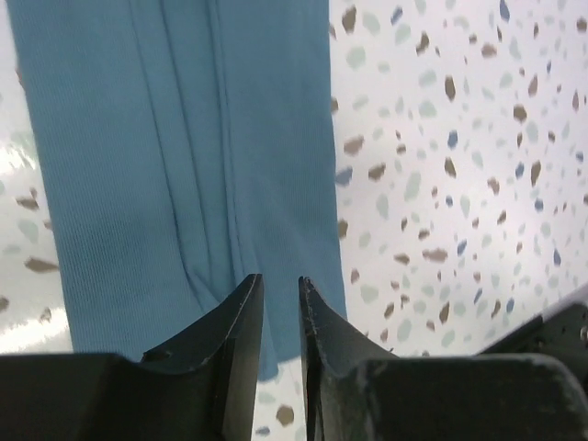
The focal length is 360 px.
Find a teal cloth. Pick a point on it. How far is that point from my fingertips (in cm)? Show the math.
Where the fingertips would meet: pixel (280, 282), depth ~ 14.8 cm
Teal cloth: pixel (180, 112), depth ~ 23.0 cm
Ahead = object depth - fingertip depth = 23.0 - 14.8 = 8.2 cm
Right of the fingertips ~ -6.9 cm
Down from the fingertips ~ -9.6 cm
Distance = sqrt(ahead**2 + right**2 + down**2) = sqrt(8.2**2 + (-6.9)**2 + (-9.6)**2) = 14.4 cm
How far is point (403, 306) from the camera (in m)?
0.33
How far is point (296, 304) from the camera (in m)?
0.28
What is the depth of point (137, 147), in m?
0.22
